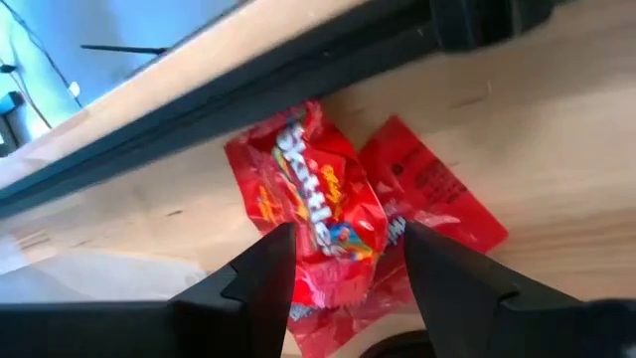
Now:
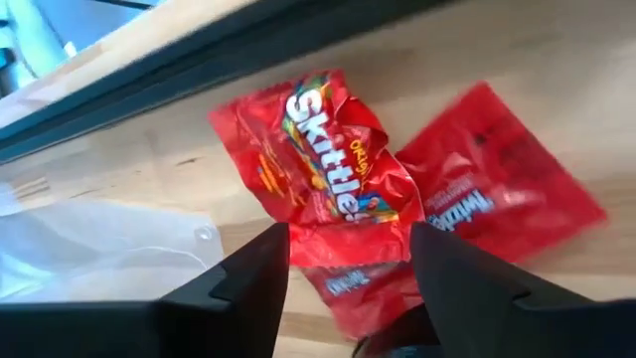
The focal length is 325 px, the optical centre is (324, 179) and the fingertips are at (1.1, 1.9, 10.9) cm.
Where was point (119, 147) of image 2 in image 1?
[112, 201]
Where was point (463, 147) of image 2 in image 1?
[386, 176]
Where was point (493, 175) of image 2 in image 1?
[413, 201]
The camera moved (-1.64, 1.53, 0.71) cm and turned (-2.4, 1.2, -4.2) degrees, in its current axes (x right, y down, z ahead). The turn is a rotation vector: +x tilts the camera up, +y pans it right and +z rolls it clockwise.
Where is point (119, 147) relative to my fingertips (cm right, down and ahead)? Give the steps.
Same point in image 1: (112, 201)
Lens distortion: small
With the camera's turn undone = (112, 201) rotated by (2.4, -1.2, 4.2) degrees = (102, 172)
Parallax in y = 172 - 147 = 25 px
Pixels from centre = 172 - 179 = -7 px
Depth = (focal length × move down - pixels from centre × move ahead) / parallax = (325 × 1.53 - (-7) × 0.71) / 25 = (497.25 - (-4.97)) / 25 = 502.22 / 25 = 20.1 cm
Right of the camera = (x - centre x) × depth / focal length = (119 - 324) × 20.1 / 325 = -12.7 cm
Down from the camera = (y - centre y) × depth / focal length = (147 - 179) × 20.1 / 325 = -2.0 cm
Offset = (right, down, depth) - fingertips = (-12.7, -2.0, 20.1) - (1.1, 1.9, 10.9) = (-13.8, -3.9, 9.2) cm
Between the fingers? no
